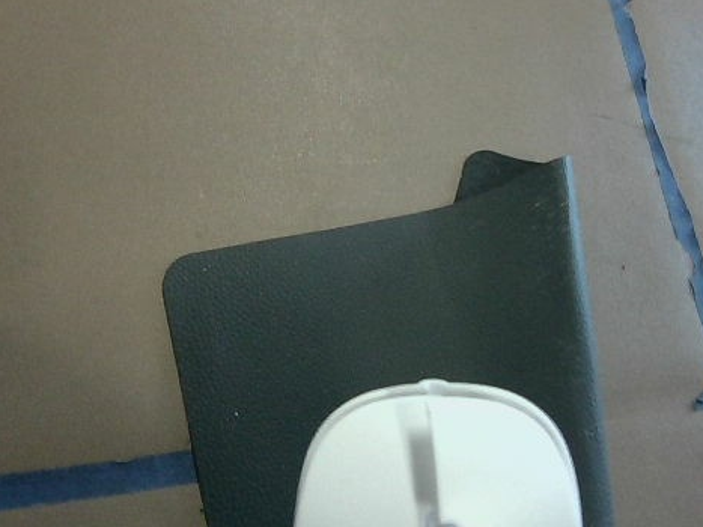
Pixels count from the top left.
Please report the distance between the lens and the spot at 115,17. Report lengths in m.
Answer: 0.266 meters.
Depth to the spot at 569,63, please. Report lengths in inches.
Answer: 11.9 inches.
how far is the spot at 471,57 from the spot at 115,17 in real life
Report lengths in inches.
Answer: 5.6 inches.
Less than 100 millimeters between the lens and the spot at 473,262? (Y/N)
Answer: N.
